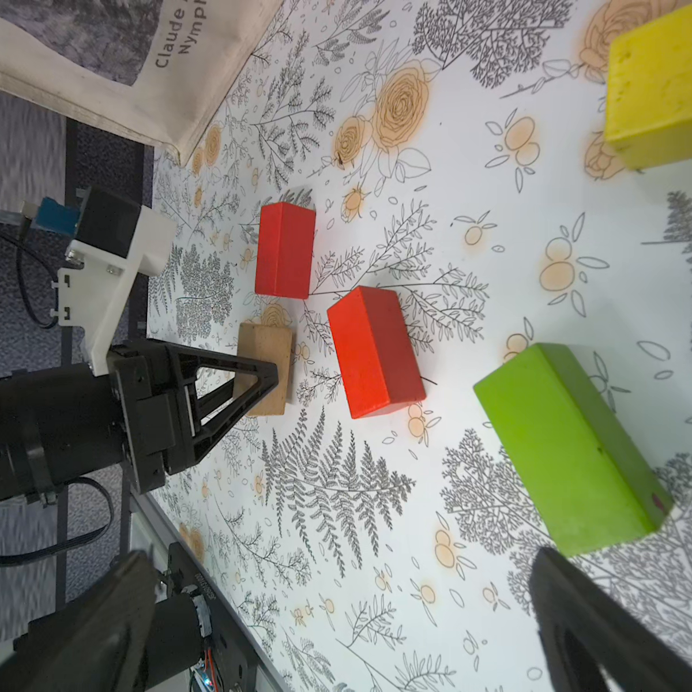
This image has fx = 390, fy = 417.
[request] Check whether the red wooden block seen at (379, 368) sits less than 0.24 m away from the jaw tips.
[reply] Yes.
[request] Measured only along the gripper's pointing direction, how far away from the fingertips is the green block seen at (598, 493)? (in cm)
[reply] About 2.7 cm.
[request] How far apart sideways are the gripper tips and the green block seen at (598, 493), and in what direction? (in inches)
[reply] Right 3.2 in.
